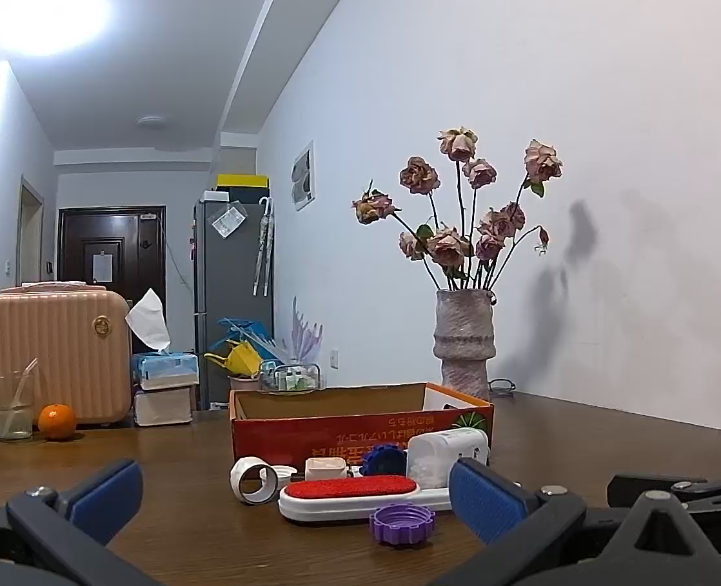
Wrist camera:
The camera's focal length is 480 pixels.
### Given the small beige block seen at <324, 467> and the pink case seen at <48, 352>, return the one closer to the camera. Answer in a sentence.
The nearer one is the small beige block.

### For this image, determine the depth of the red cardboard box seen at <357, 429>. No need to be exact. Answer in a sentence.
I'd estimate 532 millimetres.

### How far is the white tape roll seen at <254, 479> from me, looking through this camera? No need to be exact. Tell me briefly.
Approximately 462 millimetres.

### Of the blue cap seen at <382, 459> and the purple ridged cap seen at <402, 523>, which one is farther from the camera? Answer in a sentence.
The blue cap is deeper.

